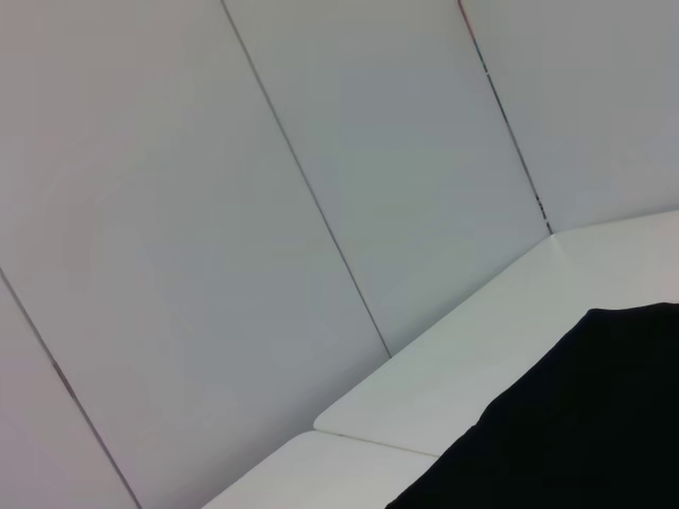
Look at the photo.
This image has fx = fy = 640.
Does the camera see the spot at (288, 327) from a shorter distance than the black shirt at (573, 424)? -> No.
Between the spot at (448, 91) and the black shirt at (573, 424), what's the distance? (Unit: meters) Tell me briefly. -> Approximately 0.609 m.
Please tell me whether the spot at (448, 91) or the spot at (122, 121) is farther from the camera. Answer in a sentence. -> The spot at (448, 91) is further away.
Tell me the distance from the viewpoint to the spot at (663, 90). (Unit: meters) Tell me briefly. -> About 0.868 m from the camera.
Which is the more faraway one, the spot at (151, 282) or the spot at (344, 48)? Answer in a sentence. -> The spot at (344, 48) sits farther back.
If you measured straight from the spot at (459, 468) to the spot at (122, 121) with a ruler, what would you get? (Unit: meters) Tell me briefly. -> Roughly 0.548 m.
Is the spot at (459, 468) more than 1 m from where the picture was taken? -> No.
